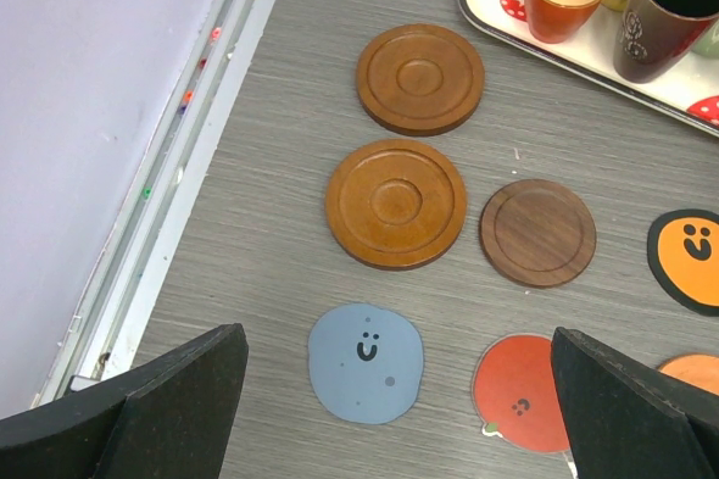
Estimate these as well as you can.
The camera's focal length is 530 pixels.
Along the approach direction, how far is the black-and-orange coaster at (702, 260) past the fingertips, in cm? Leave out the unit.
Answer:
18.2
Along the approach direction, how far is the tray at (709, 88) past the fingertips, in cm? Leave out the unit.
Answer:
32.9
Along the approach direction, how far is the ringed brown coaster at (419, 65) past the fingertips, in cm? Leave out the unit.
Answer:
34.6
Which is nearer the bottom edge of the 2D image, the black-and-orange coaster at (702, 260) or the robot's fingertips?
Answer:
the robot's fingertips
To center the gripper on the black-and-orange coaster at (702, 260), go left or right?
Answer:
right
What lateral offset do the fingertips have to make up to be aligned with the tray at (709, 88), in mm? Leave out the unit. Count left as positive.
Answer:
-266
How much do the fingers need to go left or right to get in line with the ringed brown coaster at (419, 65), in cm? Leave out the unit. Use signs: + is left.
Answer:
-1.5
